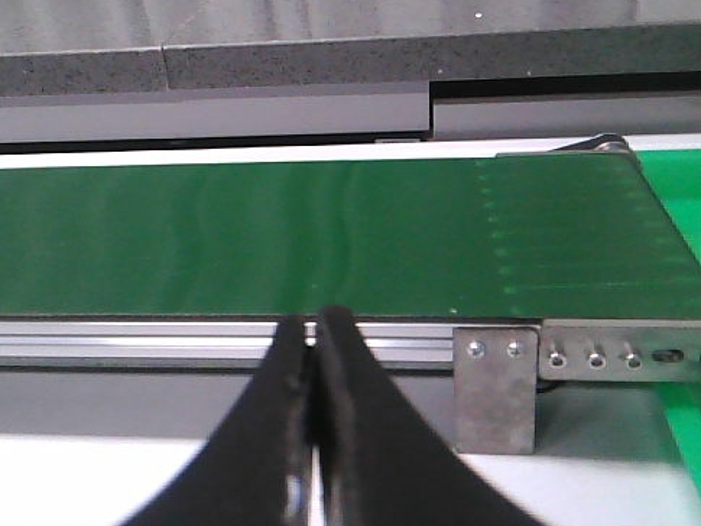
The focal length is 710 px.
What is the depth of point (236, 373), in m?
0.351
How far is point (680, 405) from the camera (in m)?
0.293
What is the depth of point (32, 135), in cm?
65.5
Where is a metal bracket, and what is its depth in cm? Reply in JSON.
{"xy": [493, 357], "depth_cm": 29.4}
